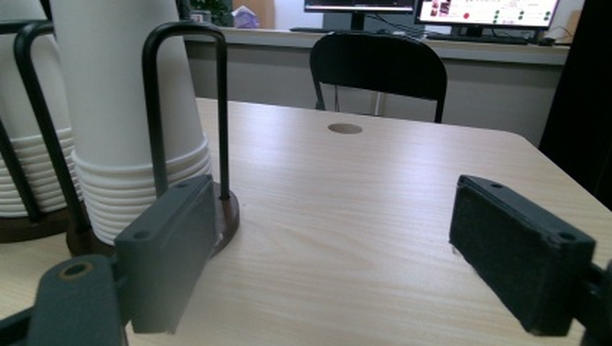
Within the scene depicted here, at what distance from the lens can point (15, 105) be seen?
7.31 inches

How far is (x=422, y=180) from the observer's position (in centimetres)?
30.7

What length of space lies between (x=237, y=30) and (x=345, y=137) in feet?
4.633

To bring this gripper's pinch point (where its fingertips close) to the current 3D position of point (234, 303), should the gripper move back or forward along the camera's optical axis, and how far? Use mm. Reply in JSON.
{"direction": "forward", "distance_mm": 53}

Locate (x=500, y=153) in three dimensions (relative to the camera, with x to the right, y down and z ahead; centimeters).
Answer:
(24.0, -2.3, 38.4)

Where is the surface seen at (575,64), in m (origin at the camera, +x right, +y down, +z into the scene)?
(0.885, -0.356, 1.022)

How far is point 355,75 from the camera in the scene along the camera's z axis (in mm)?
995

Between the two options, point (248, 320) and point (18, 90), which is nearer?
point (248, 320)

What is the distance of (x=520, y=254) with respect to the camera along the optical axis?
0.070 m

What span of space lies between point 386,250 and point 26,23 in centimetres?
24.8

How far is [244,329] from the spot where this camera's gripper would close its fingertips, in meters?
0.089

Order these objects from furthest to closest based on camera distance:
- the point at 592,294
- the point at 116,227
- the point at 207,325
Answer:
the point at 116,227, the point at 207,325, the point at 592,294

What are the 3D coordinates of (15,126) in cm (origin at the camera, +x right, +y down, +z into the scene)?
(-17.5, -2.8, 18.8)

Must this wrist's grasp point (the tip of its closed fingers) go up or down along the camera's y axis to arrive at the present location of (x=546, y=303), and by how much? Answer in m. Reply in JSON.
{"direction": "down", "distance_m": 0.020}

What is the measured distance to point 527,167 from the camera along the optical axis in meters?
0.347

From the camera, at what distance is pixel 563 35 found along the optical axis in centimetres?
170.6

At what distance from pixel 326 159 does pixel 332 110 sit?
129.2cm

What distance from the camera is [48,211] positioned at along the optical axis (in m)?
0.211

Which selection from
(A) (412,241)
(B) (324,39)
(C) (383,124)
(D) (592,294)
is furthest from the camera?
(B) (324,39)

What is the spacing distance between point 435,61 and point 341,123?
1.707ft

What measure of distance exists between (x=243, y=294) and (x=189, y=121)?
102 millimetres

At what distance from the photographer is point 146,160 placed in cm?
16.7

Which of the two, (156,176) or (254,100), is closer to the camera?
(156,176)

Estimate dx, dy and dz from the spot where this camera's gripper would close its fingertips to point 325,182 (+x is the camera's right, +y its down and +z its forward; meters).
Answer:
(0.010, 0.003, 0.184)

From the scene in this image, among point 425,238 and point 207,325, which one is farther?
point 425,238

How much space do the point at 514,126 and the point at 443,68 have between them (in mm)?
823

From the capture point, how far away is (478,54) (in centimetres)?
134.0
